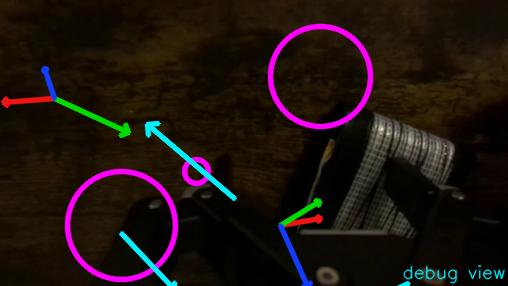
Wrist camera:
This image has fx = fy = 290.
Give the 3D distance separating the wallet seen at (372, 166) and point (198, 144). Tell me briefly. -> That's roughly 0.099 m.
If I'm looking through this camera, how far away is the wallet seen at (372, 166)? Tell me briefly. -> Roughly 0.160 m from the viewpoint.
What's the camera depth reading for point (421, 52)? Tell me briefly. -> 0.168 m, roughly.
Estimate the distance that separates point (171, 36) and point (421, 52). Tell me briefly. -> About 0.140 m apart.
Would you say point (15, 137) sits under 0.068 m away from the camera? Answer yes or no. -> No
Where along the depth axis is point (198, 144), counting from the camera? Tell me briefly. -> Depth: 0.170 m.
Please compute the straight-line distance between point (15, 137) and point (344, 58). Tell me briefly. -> Roughly 0.187 m in a straight line.
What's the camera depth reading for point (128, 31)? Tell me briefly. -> It's about 0.150 m away.
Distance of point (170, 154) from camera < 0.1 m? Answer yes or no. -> No
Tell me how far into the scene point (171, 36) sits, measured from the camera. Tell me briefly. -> About 0.153 m.
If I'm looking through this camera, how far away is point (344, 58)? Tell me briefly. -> 0.165 m.
